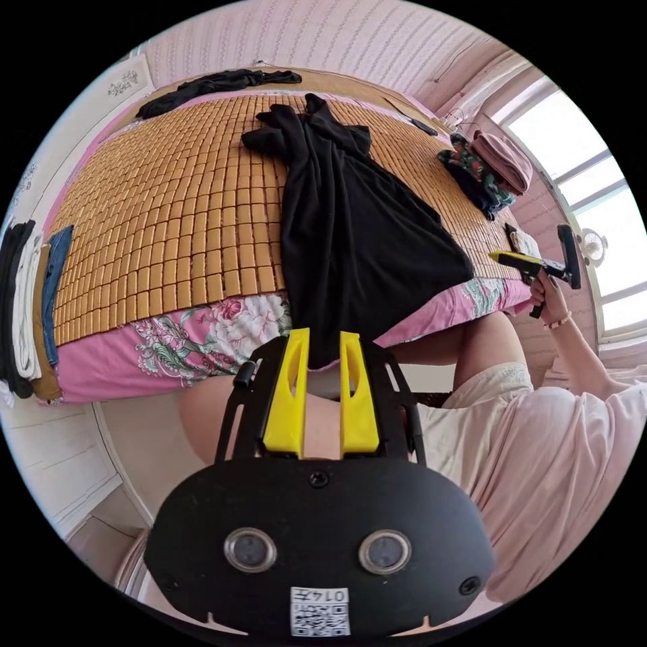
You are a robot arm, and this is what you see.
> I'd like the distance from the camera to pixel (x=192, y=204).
About 265 mm.
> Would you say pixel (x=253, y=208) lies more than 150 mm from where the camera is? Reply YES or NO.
YES.
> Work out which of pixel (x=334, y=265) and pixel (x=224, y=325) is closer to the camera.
Pixel (x=224, y=325).
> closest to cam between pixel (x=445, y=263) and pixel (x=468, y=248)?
Pixel (x=445, y=263).
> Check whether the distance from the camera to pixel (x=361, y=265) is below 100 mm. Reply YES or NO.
NO.
